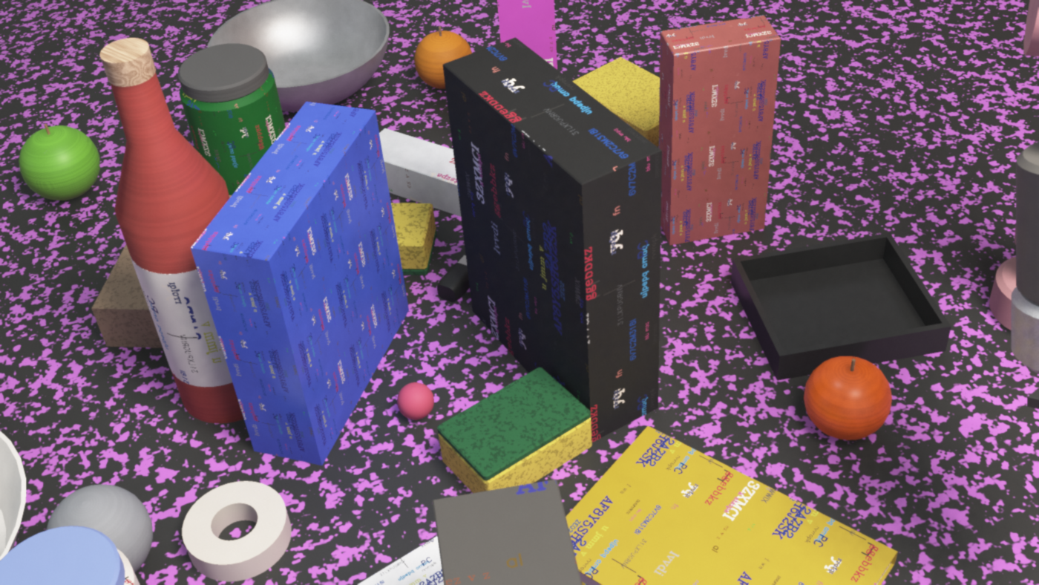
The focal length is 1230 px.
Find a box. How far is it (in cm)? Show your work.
Pixel: (716, 127)
Edge pixels: (659, 129), (771, 130)
Size in the image = √((771 - 659)² + (130 - 129)²) = 112 px
Actual size ≈ 9.1 cm
Depth = focal length × actual size / size in the image = 1230 × 9.1 / 112 = 99.9 cm
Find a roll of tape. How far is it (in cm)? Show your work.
Pixel: (243, 550)
Edge pixels: (186, 548), (287, 514)
Size in the image = √((287 - 186)² + (548 - 514)²) = 107 px
Actual size ≈ 6.9 cm
Depth = focal length × actual size / size in the image = 1230 × 6.9 / 107 = 79.3 cm
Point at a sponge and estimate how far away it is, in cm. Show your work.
Pixel: (516, 434)
Edge pixels: (453, 472), (578, 400)
Size in the image = √((578 - 453)² + (472 - 400)²) = 144 px
Actual size ≈ 10.2 cm
Depth = focal length × actual size / size in the image = 1230 × 10.2 / 144 = 87.1 cm
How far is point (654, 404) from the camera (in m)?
0.911
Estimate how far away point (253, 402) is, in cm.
87.1
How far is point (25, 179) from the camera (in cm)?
113.6
